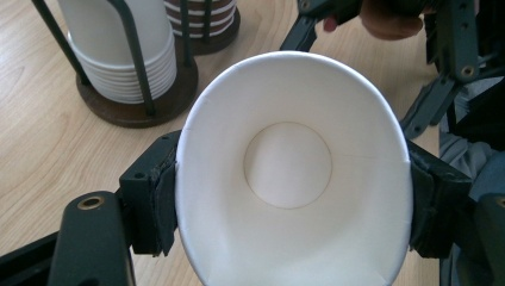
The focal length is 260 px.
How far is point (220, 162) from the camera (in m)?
0.107
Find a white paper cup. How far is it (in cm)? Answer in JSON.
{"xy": [292, 173], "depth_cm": 13.8}
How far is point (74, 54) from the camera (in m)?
0.195
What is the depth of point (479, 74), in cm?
12.9
